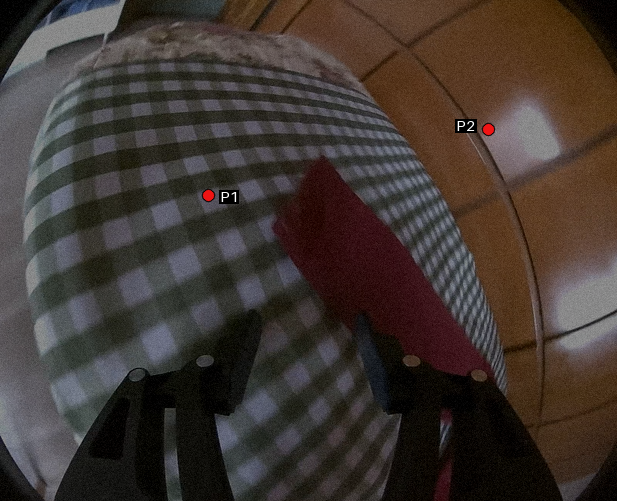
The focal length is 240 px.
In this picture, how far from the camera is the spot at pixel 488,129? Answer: 32.2 cm
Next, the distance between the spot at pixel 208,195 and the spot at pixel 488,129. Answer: 50.9 cm
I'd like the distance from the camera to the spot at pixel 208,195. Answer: 13.8 cm
